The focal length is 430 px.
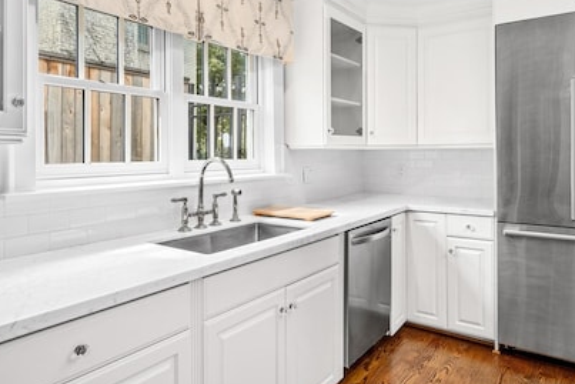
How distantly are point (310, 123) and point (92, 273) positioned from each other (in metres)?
1.76

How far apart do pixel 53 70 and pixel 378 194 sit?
273 centimetres

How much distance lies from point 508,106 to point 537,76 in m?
0.23

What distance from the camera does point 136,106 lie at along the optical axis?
2.18 metres

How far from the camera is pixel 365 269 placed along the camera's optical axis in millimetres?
2579

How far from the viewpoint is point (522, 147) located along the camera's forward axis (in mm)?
2586

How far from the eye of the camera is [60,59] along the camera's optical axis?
1.88 metres

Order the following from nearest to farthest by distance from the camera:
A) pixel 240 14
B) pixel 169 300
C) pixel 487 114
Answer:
1. pixel 169 300
2. pixel 240 14
3. pixel 487 114

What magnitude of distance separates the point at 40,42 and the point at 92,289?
116 centimetres

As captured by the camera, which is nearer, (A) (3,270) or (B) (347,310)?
(A) (3,270)

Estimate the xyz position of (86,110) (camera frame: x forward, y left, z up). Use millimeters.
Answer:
(1979, 928, 380)

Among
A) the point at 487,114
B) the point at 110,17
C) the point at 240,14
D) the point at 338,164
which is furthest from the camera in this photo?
the point at 338,164

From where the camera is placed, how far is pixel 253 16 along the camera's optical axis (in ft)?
8.19

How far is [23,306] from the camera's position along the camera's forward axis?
1.15m

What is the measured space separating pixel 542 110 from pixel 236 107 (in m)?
1.87

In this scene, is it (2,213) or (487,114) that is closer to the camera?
(2,213)

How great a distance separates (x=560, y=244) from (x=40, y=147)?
2789mm

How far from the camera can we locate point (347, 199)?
3512 mm

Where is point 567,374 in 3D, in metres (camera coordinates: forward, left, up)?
(2.56, -1.64, -1.06)

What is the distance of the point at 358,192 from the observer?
3.91m

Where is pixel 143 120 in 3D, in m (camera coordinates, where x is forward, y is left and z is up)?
(2.22, 0.75, 0.38)

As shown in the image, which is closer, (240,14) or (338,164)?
(240,14)

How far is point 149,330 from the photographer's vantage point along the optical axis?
1.38 metres
